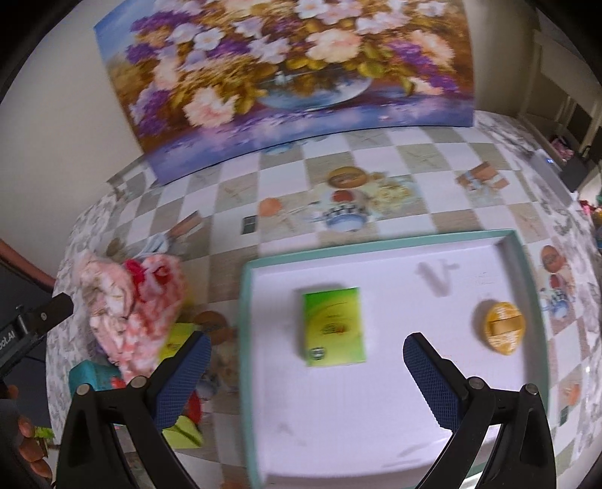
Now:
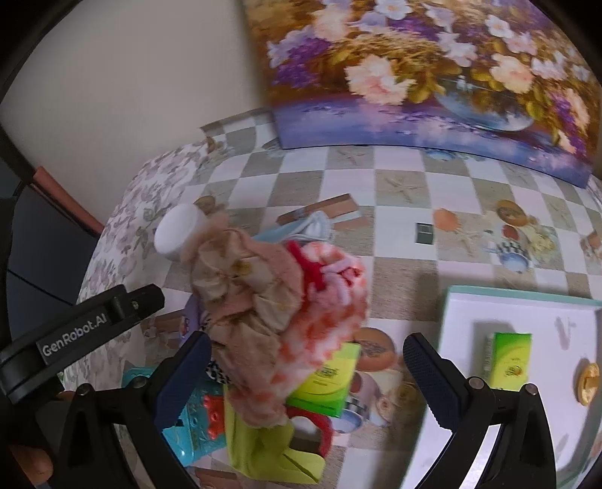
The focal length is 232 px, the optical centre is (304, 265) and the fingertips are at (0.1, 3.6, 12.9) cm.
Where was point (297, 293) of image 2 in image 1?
[125, 290]
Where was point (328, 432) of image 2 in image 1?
[195, 401]
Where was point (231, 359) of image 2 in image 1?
[104, 343]
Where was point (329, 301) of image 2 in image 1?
[147, 292]
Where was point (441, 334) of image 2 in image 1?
[243, 304]
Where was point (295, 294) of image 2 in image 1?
[125, 292]
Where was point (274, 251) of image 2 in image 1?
[111, 266]
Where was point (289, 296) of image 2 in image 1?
[123, 294]
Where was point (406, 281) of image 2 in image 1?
[233, 268]
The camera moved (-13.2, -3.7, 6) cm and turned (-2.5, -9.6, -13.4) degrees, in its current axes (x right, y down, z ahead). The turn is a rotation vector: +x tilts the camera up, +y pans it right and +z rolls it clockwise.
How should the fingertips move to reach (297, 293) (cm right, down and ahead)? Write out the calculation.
Same point in image 1: (125, 290)
Lens distortion: too large to triangulate
Depth by eye ~ 13.2 cm
Right of the camera = (x - centre x) * depth / focal length = (297 - 304) * 13.2 / 232 = -0.4 cm
Down from the camera = (y - centre y) * depth / focal length = (293 - 265) * 13.2 / 232 = 1.6 cm
From the fingertips = (right, down, depth) - fingertips = (-0.4, 1.6, 13.2) - (0.1, 3.6, 12.9) = (-0.5, -2.0, 0.3) cm
Between the fingers? no
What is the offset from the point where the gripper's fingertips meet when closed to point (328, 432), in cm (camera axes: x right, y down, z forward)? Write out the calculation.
Same point in image 1: (195, 401)
Lens distortion: too large to triangulate
Depth by eye ~ 15.5 cm
Right of the camera ~ 1.9 cm
Down from the camera ~ 13.9 cm
From the fingertips = (right, down, depth) - fingertips = (1.9, 13.9, 15.5) - (0.1, 3.6, 12.9) = (1.8, 10.3, 2.6) cm
Between the fingers? no
